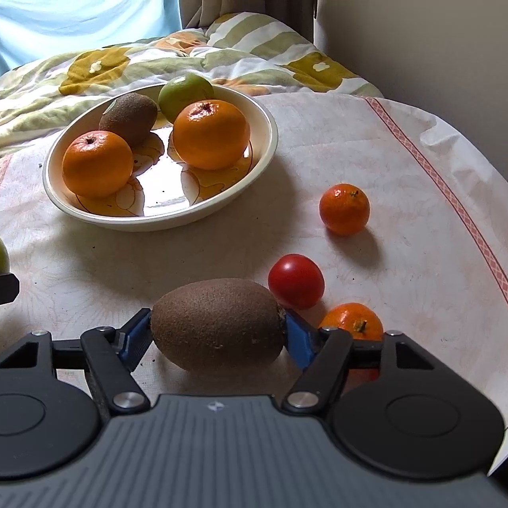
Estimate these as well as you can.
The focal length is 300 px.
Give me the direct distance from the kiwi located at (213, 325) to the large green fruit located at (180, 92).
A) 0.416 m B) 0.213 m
B
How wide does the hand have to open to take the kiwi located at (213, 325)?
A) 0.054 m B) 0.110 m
A
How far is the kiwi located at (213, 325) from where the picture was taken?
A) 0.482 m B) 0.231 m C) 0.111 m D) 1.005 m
C
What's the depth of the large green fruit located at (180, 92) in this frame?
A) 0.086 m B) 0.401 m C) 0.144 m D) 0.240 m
D
